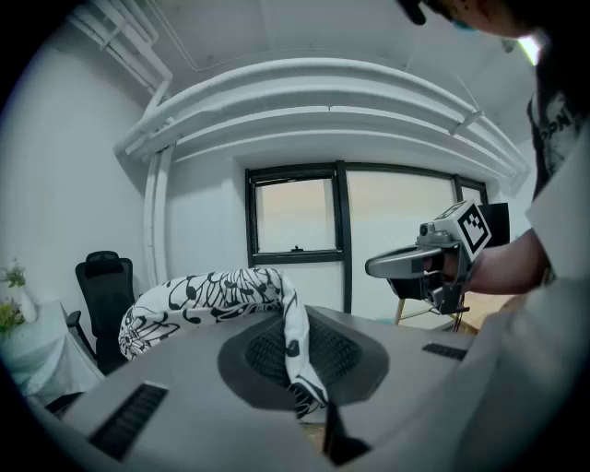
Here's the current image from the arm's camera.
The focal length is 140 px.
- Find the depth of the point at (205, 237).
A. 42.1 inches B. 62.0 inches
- A. 42.1 inches
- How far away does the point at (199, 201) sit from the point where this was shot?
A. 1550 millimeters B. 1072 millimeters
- B. 1072 millimeters
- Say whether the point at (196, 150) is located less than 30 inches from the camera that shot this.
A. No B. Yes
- A. No
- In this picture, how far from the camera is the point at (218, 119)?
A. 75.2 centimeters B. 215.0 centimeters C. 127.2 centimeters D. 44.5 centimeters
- A. 75.2 centimeters
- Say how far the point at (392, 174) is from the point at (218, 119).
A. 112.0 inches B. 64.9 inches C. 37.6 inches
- B. 64.9 inches
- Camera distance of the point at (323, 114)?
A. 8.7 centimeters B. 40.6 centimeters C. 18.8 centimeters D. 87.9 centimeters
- D. 87.9 centimeters
